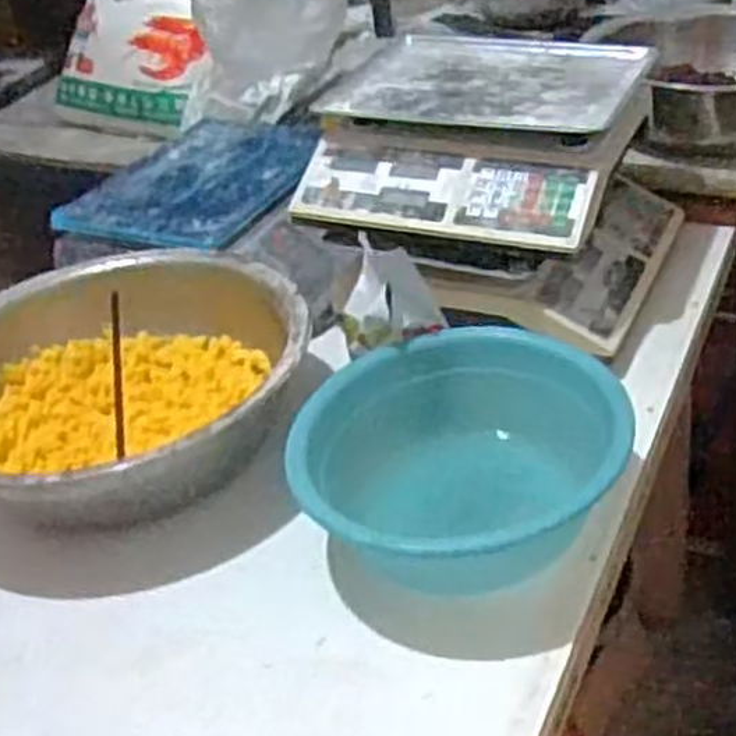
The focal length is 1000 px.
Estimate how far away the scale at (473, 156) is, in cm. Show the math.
Opposite edges: (310, 107), (627, 147)
Real size ≈ 35.9 cm
Size in pixels = √((627 − 310)² + (147 − 107)²) = 320 px
Distance from the camera = focal length × real size / size in pixels = 1000 × 35.9 / 320 = 112.2 cm
